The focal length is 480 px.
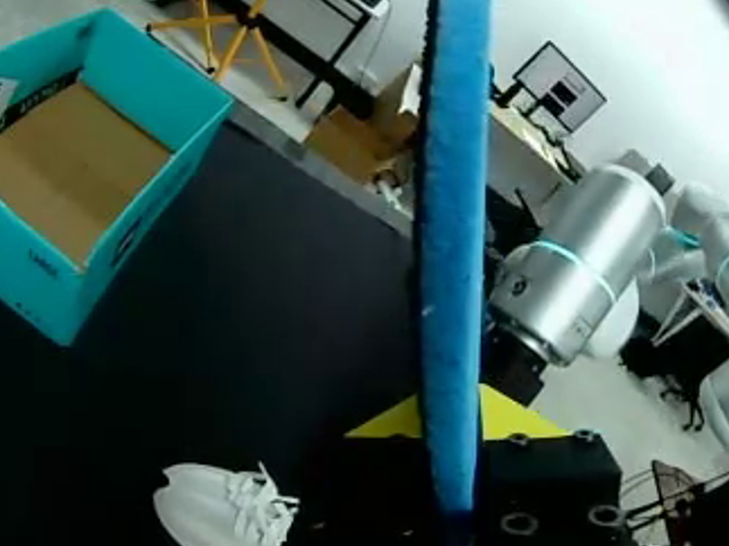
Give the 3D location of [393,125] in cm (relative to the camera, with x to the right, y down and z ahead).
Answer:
(15.0, -81.6, 255.5)

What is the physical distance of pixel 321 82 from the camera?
10.014ft

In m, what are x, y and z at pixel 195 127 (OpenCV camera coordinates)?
(-0.279, -0.219, 0.706)

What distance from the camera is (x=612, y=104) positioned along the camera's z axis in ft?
9.509

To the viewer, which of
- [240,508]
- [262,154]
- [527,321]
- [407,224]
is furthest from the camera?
[407,224]

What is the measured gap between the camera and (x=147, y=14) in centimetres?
228.7

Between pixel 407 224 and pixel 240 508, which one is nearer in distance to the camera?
pixel 240 508

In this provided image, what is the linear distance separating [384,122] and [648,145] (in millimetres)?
2077

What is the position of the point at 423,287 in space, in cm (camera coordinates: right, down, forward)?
(0.8, 0.2, 6.7)

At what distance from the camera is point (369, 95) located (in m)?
3.177

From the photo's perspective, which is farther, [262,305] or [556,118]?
[556,118]

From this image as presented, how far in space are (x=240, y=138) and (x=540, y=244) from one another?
681mm

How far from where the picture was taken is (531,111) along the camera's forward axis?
117.66 inches

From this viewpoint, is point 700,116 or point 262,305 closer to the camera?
point 262,305

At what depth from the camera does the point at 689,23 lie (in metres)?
2.392

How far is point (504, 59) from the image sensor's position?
2.838m

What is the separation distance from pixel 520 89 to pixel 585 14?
70.8cm

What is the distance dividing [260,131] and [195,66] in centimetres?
167.5

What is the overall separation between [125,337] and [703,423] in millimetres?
4642

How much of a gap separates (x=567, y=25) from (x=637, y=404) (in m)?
2.766

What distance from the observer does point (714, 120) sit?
2791 mm

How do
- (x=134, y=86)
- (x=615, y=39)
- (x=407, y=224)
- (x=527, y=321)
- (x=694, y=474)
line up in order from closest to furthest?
(x=527, y=321) → (x=134, y=86) → (x=407, y=224) → (x=615, y=39) → (x=694, y=474)

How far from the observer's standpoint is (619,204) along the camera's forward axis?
38.4 centimetres
